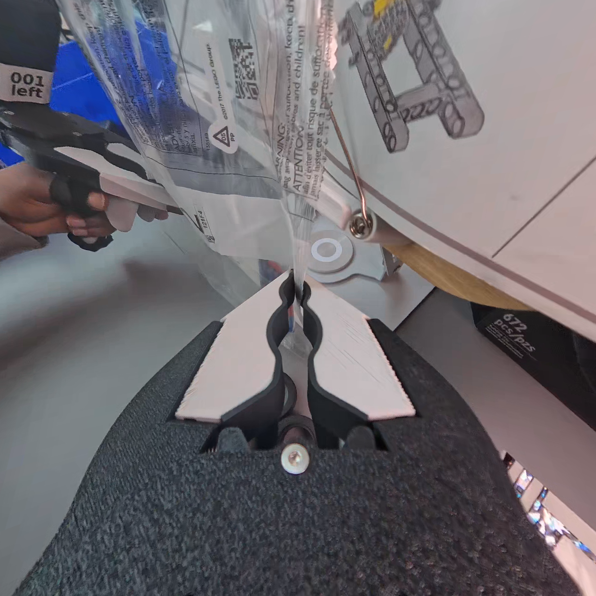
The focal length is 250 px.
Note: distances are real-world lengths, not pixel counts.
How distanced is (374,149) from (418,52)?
0.025 metres

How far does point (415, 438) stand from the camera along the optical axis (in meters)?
0.059

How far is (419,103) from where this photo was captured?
0.073 metres

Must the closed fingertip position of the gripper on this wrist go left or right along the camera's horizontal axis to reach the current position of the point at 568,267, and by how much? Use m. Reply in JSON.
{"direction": "right", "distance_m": 0.070}

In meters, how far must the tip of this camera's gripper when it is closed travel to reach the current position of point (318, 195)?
0.059

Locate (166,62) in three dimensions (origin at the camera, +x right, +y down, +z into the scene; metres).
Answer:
(-0.053, -0.095, 0.101)

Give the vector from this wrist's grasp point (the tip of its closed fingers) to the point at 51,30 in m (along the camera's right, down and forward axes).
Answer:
(-0.189, -0.191, 0.039)

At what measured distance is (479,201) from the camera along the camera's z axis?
0.233 ft

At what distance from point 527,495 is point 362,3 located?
27.8 centimetres

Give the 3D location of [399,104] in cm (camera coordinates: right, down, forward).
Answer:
(3.1, -6.0, 7.7)

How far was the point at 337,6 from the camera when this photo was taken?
84 mm

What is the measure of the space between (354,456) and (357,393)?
1.9 centimetres

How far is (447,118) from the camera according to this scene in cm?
7.0

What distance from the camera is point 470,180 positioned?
71 millimetres

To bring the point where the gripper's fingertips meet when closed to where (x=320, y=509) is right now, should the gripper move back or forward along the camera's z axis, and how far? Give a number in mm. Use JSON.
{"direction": "back", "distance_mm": 108}

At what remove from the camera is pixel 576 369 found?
0.574ft

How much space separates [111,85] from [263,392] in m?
0.162

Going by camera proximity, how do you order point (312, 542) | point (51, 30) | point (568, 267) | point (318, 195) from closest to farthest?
point (312, 542) < point (568, 267) < point (318, 195) < point (51, 30)

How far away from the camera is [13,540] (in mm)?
197

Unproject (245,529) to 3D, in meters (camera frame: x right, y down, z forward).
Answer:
(-0.009, 0.039, 0.042)

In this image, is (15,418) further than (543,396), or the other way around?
(15,418)

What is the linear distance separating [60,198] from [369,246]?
30.6cm

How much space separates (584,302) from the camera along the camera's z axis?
6.5 cm

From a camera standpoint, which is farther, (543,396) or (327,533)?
(543,396)

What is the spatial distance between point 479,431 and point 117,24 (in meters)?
0.186

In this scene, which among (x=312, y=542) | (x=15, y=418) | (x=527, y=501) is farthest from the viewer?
(x=15, y=418)

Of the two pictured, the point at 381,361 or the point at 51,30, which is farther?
the point at 51,30
